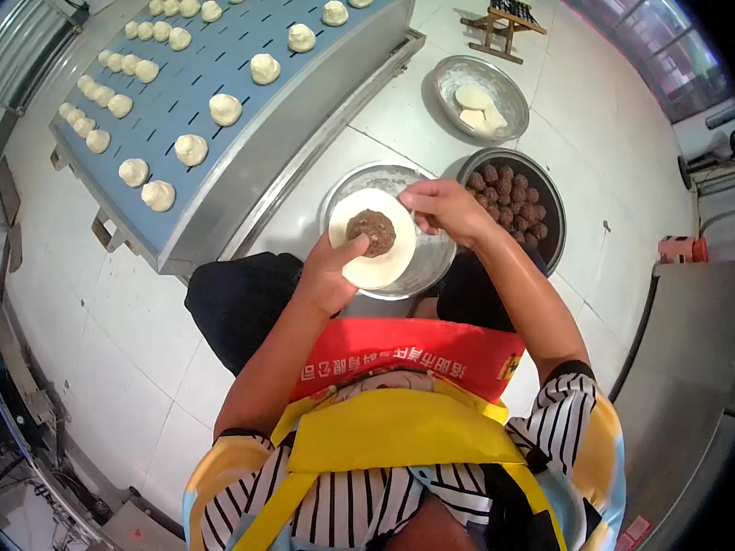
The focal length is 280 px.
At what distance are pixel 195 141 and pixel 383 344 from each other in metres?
0.549

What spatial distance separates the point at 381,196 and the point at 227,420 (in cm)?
35.8

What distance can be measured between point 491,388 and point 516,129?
0.924 m

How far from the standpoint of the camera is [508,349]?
469 mm

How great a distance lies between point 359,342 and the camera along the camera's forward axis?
51.5 centimetres

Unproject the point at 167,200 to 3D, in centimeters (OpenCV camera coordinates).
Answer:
(-40.8, -15.6, 45.6)

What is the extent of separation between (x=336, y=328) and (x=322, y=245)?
0.727 feet

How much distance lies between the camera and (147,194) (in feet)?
1.370

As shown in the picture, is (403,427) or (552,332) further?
(552,332)

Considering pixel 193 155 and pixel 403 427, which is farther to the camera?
pixel 193 155

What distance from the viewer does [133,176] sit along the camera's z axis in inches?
17.14

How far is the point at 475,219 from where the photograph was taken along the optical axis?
320 mm

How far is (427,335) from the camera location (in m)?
0.494

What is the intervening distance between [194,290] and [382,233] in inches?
13.22

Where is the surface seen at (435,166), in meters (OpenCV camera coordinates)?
(0.236, -0.363, 0.875)

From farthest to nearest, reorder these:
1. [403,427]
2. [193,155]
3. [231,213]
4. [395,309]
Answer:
[395,309] → [231,213] → [193,155] → [403,427]

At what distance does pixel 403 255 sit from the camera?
341 millimetres

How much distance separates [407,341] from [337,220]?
277mm

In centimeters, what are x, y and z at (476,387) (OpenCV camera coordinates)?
(20.5, 20.4, 46.4)

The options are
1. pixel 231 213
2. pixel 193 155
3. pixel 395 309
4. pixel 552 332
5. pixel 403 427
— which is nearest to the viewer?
pixel 403 427

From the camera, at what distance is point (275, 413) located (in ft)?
1.082

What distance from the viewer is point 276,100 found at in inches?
17.90
